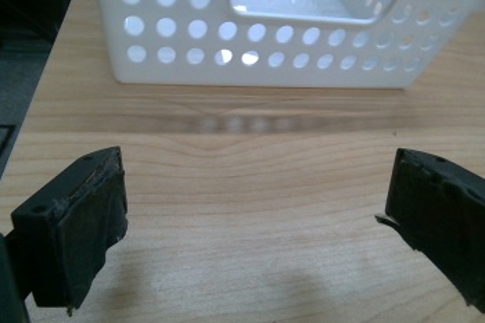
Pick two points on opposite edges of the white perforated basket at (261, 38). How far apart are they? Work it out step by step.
Physical span ≈ 18.9 cm
Edge pixels: (107, 38), (448, 38)
Apparent span = 448 - 107 = 341 px
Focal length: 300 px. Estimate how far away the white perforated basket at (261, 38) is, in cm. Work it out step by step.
Depth = focal length * physical span / apparent span = 300 * 18.9 / 341 = 16.6 cm
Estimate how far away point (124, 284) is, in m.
0.11
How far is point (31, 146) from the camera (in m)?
0.14
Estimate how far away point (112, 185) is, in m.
0.08
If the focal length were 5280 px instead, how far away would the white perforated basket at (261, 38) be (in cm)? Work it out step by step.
Depth = focal length * physical span / apparent span = 5280 * 18.9 / 341 = 292.6 cm
